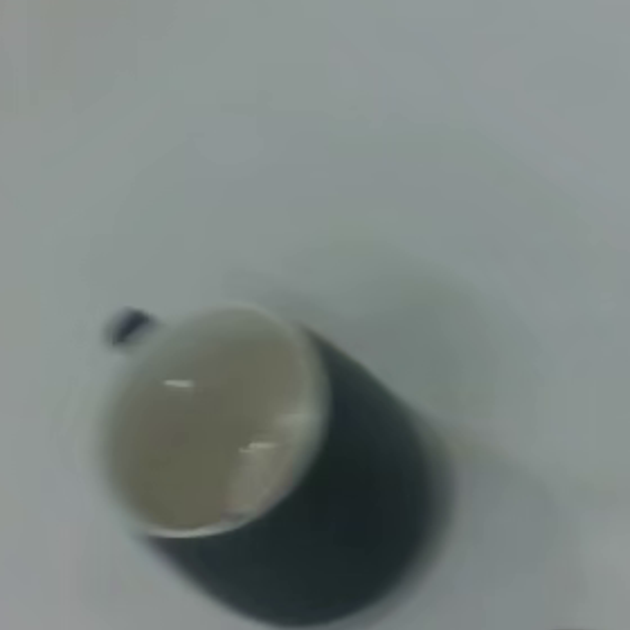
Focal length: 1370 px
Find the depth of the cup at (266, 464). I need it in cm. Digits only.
39.3
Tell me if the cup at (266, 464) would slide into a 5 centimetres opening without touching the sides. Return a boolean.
False
